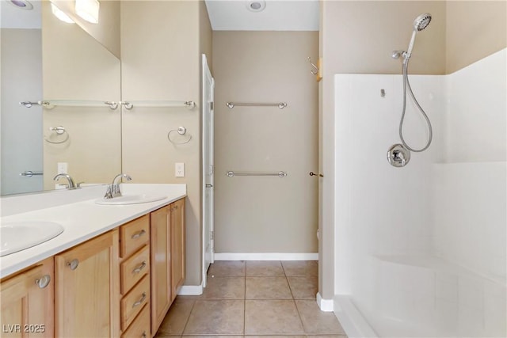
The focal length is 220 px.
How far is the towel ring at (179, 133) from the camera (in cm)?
188.3
